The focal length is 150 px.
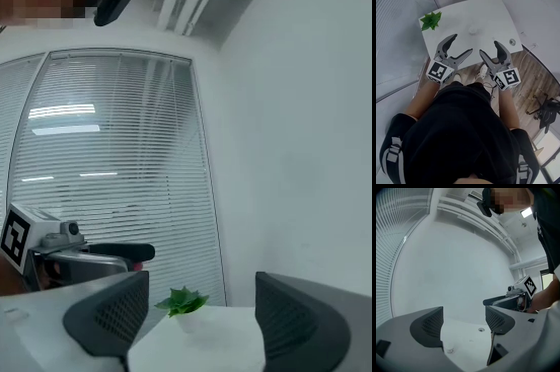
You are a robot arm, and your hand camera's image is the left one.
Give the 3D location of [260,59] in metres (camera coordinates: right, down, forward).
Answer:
(0.499, -0.908, 0.846)

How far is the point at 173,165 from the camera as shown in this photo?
33.45 inches

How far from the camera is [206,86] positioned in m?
1.063

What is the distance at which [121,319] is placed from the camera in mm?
57

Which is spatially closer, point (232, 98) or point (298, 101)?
point (298, 101)

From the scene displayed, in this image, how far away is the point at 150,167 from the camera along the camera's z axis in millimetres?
806

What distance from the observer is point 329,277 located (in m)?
0.473

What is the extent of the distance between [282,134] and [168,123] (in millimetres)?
667

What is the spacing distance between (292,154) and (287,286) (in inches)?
33.86

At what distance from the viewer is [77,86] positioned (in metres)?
0.767

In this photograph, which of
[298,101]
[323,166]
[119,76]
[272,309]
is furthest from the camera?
[119,76]

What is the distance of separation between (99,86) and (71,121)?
0.296m

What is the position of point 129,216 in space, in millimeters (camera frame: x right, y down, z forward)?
(-271, 145, 718)

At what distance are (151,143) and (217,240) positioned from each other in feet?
2.148

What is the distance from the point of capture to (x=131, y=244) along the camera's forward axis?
0.216 metres

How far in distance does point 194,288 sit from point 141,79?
132.2 centimetres

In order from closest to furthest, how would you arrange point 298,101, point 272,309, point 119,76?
point 272,309
point 298,101
point 119,76

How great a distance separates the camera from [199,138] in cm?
94.6

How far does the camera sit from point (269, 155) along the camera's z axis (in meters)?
0.842

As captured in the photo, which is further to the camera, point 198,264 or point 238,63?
point 238,63

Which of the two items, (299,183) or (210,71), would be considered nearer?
(299,183)

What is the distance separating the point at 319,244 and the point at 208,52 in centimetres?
172.9

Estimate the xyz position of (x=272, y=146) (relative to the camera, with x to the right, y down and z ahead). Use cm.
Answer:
(50.7, -24.2, 82.1)
